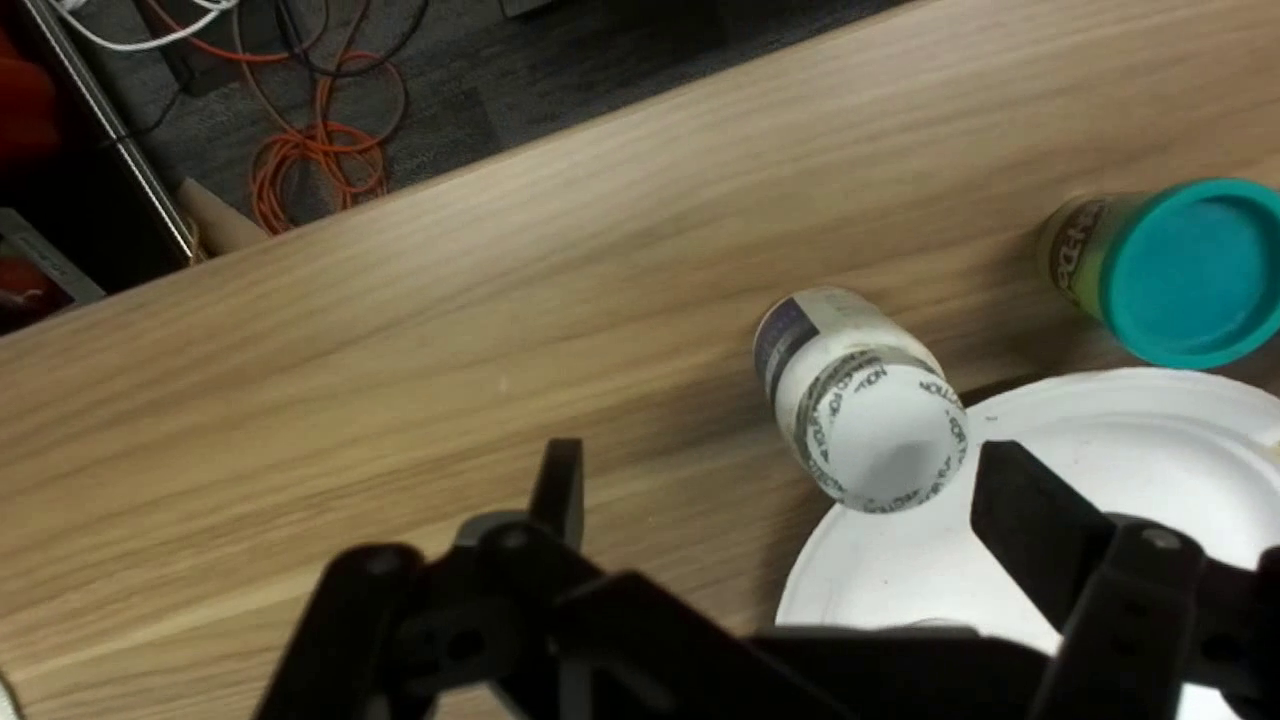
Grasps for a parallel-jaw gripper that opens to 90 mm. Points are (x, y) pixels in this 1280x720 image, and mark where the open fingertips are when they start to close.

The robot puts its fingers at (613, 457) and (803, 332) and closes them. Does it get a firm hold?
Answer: No

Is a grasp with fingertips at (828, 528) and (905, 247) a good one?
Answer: Yes

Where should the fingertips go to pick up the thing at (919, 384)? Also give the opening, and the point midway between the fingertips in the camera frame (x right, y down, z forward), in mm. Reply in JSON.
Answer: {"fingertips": [[759, 455], [956, 322]], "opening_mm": 65, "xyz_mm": [59, 8, 205]}

